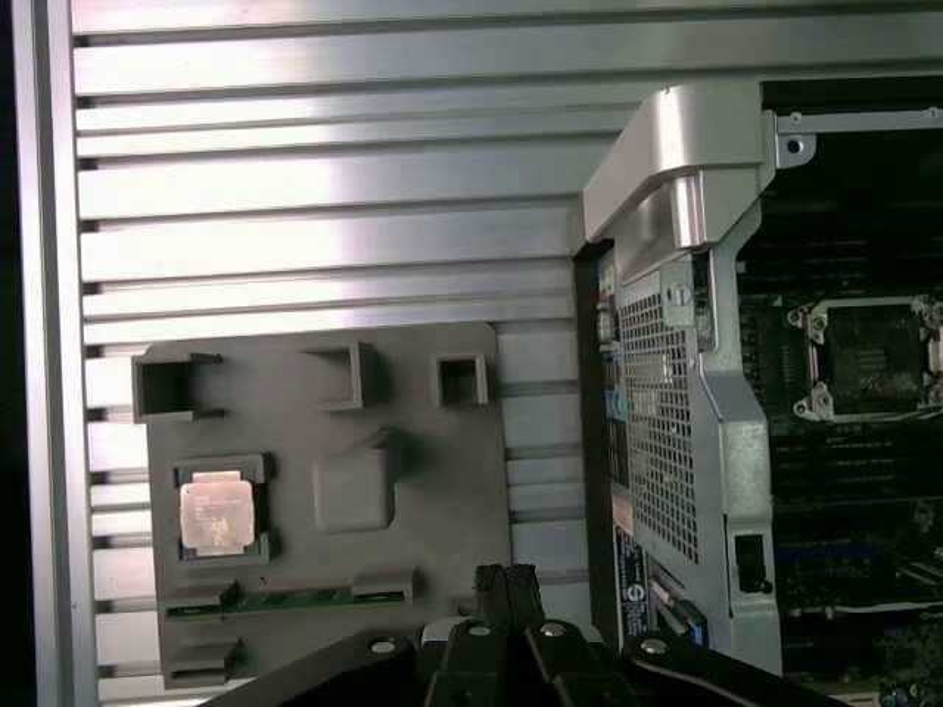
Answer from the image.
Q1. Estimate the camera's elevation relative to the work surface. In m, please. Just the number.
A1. 0.366

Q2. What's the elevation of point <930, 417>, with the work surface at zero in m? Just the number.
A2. 0.016

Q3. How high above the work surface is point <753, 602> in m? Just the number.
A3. 0.166

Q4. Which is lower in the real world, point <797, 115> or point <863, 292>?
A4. point <863, 292>

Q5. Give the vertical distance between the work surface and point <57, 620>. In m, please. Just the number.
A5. 0.000

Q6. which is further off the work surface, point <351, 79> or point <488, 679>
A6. point <488, 679>

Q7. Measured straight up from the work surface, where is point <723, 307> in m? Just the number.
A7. 0.152

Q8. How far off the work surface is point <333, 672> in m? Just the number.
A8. 0.269

